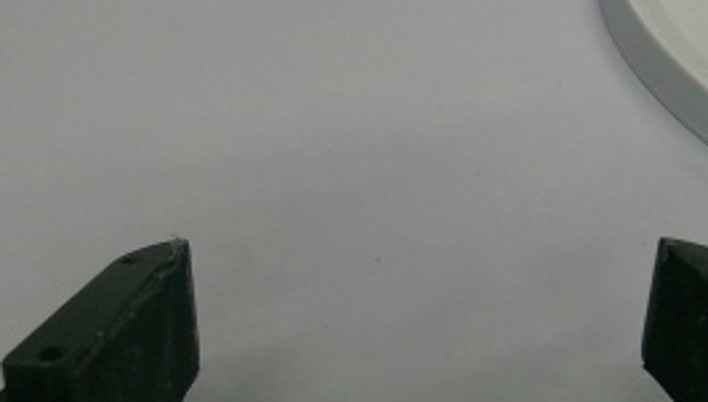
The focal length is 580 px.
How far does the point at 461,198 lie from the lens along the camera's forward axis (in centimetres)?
14.6

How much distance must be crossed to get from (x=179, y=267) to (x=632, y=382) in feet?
0.304

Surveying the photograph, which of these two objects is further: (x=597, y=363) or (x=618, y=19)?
(x=618, y=19)

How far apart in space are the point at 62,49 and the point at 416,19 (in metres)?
0.112

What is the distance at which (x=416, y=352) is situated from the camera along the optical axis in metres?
0.120

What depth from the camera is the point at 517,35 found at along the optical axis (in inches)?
7.41

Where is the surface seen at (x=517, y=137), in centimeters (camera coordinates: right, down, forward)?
(4.5, -1.7, 16.0)

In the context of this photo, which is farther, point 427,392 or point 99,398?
point 427,392

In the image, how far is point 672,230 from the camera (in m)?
0.141

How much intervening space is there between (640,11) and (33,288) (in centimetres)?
18.4

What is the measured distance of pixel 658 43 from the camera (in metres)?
0.169

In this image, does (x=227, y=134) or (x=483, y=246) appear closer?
(x=483, y=246)

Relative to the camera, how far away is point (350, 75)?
17.5 cm

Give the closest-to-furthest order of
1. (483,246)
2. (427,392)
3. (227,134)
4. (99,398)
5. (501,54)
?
1. (99,398)
2. (427,392)
3. (483,246)
4. (227,134)
5. (501,54)

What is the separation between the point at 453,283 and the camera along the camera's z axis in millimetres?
131

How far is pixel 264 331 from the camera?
0.122 metres

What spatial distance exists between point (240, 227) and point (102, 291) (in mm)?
65

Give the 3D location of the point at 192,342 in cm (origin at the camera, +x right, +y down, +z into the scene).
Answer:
(-2.6, 2.2, 9.1)

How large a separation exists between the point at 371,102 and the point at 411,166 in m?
0.026

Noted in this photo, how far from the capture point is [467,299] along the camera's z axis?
12.8 cm

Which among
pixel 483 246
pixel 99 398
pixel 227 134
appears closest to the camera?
pixel 99 398

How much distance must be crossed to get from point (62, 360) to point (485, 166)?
117mm

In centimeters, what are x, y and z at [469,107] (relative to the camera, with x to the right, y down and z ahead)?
(3.3, -2.7, 16.7)
